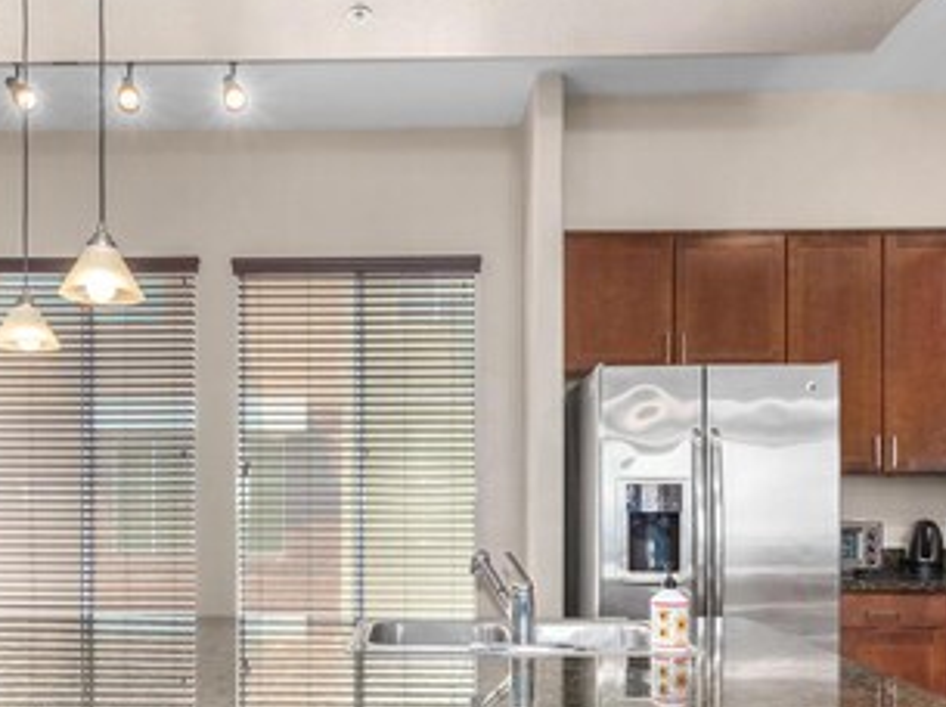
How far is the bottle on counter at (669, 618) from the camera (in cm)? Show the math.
Endpoints: (669, 573), (669, 652)
Actual size ≈ 17.7 cm
Size in the image = 652 - 573 = 79 px
Focal length ≈ 970 px
Distance from the camera = focal length · actual size / size in the image = 970 · 17.7 / 79 = 217.3 cm
